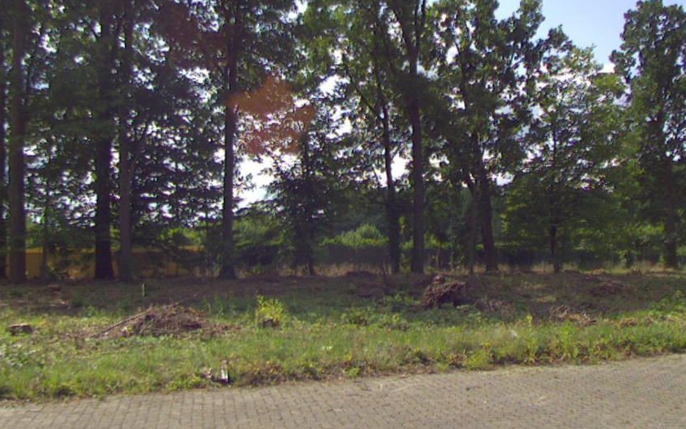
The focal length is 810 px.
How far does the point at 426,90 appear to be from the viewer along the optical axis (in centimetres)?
4820

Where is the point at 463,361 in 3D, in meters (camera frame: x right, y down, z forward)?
(1.71, 2.02, 11.55)

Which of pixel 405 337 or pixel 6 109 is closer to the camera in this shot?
pixel 405 337

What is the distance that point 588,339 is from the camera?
13.0 m

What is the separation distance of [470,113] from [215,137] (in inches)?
667

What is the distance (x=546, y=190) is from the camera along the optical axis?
2186 inches

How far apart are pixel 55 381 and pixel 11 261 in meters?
29.2

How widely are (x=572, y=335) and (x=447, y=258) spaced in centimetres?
4705

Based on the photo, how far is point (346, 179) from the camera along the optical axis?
48.2 m

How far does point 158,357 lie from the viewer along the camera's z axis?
10.8m

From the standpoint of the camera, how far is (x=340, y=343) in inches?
445

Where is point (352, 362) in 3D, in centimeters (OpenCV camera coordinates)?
(12, 194, 1098)

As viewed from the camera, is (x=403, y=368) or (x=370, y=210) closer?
(x=403, y=368)

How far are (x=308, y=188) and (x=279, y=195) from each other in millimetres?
1685

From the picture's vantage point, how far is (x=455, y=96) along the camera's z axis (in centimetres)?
5692

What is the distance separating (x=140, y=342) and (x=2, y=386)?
3.43 meters

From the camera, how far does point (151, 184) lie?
127ft

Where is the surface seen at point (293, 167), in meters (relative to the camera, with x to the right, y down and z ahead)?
(-2.74, -2.47, 44.80)

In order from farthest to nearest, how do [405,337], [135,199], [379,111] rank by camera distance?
[379,111] > [135,199] > [405,337]

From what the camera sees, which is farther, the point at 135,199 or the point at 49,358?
the point at 135,199

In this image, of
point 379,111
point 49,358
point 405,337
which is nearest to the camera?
point 49,358

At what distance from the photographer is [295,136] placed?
139 ft

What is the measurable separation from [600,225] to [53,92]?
3439 centimetres
